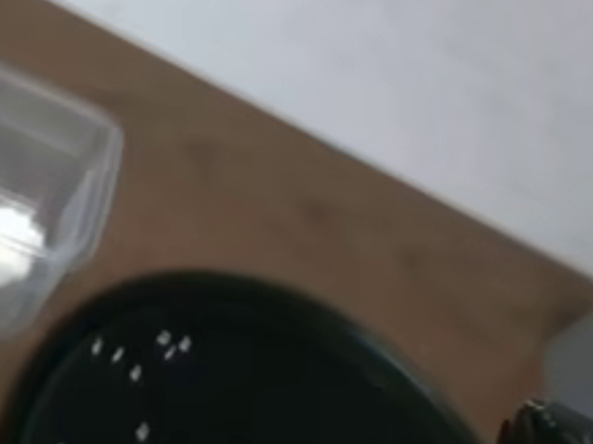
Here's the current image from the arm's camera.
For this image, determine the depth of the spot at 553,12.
74.5 cm
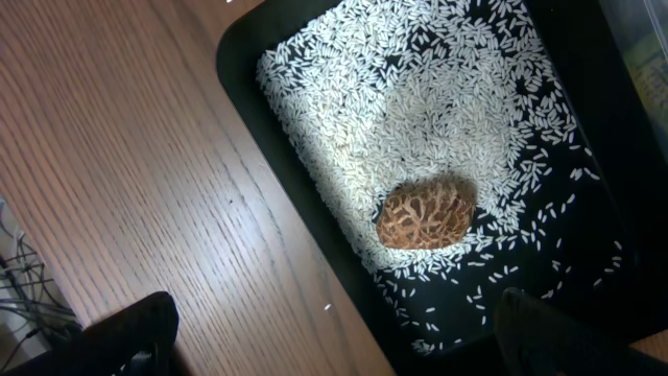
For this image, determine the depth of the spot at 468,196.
21.8 cm
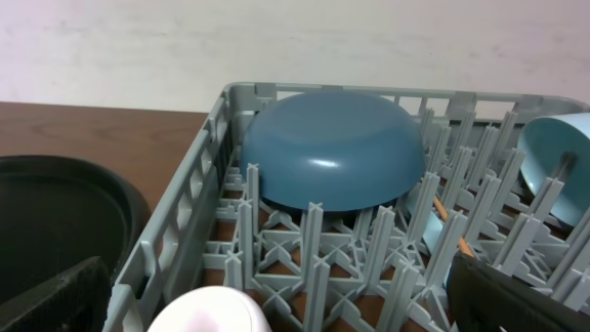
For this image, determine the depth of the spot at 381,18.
52.7 cm
